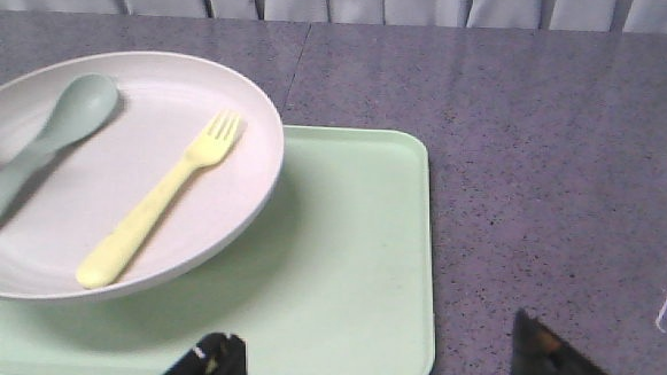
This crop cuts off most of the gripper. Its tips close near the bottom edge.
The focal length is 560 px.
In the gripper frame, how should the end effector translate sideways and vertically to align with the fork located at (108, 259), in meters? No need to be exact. left by 0.17 m / down by 0.08 m
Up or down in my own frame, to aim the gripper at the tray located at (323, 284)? down
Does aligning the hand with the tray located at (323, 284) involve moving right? nope
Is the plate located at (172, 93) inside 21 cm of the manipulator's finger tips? nope
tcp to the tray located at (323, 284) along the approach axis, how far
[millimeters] 241 mm
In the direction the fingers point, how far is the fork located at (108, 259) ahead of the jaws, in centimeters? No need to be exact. 23 cm
